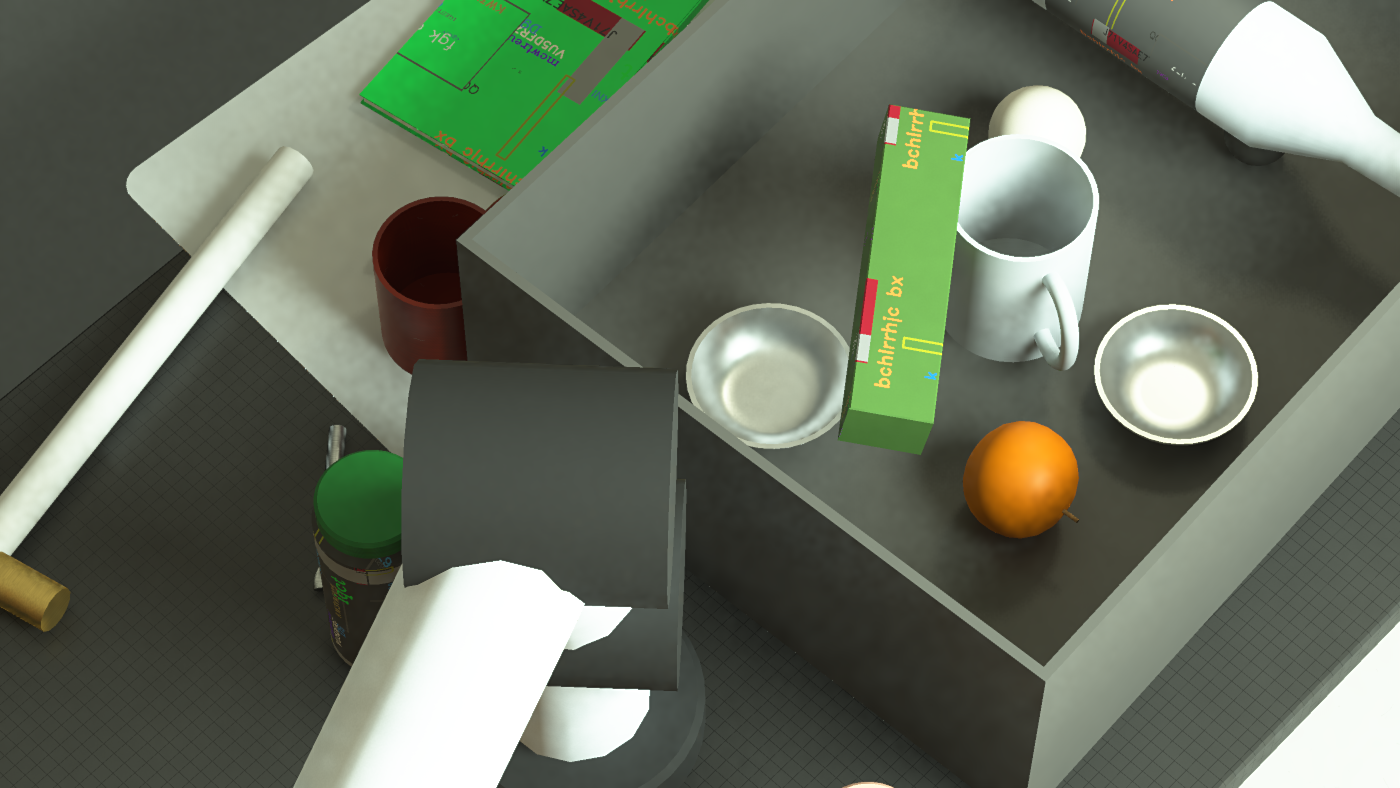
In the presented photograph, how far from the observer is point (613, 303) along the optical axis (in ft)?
7.42

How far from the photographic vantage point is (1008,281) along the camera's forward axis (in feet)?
7.12

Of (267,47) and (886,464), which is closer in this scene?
(886,464)

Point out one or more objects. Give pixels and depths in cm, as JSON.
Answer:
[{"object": "mug", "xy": [1022, 219], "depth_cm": 226.4}, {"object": "box", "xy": [904, 280], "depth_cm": 210.1}]

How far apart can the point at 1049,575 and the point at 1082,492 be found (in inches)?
2.24

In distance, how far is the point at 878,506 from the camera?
86.38 inches

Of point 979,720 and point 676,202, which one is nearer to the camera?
point 979,720

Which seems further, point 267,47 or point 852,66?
point 267,47

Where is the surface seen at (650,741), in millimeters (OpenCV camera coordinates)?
(-26, 185, 2084)

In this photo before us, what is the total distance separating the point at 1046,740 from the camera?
2.03 meters

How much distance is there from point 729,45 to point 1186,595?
0.41 m

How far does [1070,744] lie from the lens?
207.6 cm

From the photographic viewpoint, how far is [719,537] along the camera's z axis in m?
2.11

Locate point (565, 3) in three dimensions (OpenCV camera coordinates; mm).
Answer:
(-81, -236, 2366)

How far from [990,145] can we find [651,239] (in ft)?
0.71

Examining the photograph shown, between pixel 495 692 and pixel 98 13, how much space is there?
0.98 meters

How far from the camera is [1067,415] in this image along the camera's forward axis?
2225mm

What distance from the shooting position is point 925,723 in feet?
6.86
